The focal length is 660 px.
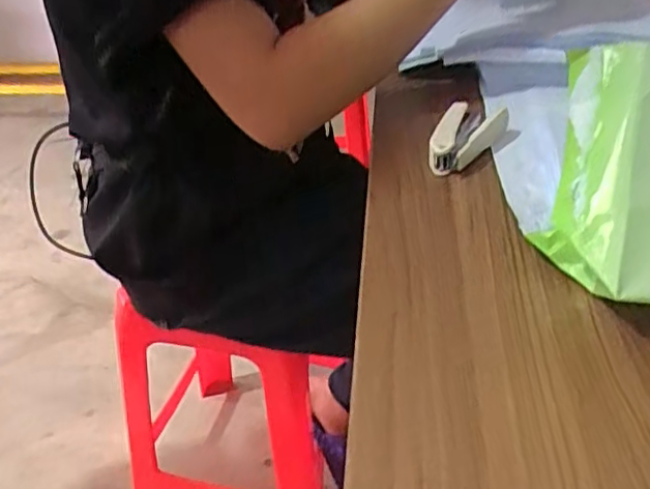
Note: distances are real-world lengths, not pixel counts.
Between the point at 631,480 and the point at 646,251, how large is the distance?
107mm

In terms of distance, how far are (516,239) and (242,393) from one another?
1.001m

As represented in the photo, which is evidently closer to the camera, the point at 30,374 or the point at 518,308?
the point at 518,308

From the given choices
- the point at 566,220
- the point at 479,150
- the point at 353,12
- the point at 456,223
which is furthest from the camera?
the point at 353,12

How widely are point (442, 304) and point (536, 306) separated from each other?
50 millimetres

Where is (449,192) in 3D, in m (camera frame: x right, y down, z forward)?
(0.087, -0.037, 0.464)

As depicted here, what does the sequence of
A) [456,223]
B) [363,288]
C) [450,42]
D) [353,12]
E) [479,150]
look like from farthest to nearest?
[450,42] → [353,12] → [479,150] → [456,223] → [363,288]

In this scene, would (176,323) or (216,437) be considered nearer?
(176,323)

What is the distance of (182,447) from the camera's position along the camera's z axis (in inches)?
49.74

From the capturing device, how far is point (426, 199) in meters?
0.457

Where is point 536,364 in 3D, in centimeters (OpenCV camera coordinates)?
(10.2, 5.7, 31.9)

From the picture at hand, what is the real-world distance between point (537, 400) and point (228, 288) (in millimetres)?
466

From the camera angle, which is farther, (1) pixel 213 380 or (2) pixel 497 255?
(1) pixel 213 380

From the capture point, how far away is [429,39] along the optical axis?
2.039 feet

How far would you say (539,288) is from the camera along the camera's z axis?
36.5 centimetres

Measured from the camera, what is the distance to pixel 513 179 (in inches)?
18.38

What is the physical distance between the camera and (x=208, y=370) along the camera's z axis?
1344mm

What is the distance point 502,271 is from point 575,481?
0.464 feet

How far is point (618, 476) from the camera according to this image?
0.263m

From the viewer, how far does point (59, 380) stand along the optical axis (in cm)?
135.2

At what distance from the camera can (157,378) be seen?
1509 mm

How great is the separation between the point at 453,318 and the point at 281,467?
2.464 feet

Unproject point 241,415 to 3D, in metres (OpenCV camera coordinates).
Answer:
(-0.162, 0.332, 1.288)
